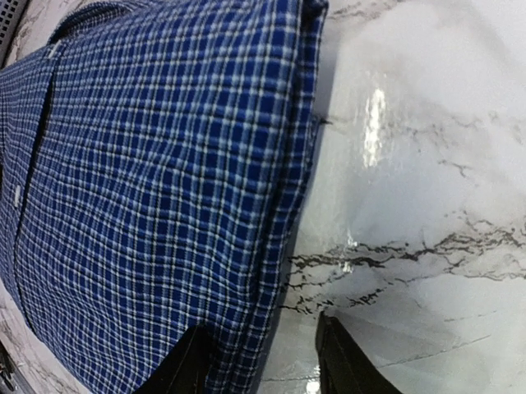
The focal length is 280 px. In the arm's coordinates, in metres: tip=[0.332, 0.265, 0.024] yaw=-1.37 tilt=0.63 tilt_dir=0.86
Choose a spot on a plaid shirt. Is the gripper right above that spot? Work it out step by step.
Plaid shirt: at (158, 126)
Spot straight below the gripper: (267, 329)
Offset right in the picture ≈ -0.048 m
Offset up in the picture ≈ 0.083 m
Picture right, in the arm's axes = (cos(yaw), sin(yaw)) = (cos(-1.37), sin(-1.37)) = (0.199, -0.980)
Picture up, in the arm's axes = (-sin(yaw), cos(yaw)) = (0.980, 0.199)
Move = offset right × picture right + offset up × picture up = -0.048 × (0.199, -0.980) + 0.083 × (0.980, 0.199) = (0.072, 0.064) m
New position = tip + move = (0.332, 0.265) + (0.072, 0.064) = (0.404, 0.329) m
Length of the move = √(0.072² + 0.064²) = 0.096 m
Lined up (within 0.02 m)? 0.096 ≥ 0.02, so no
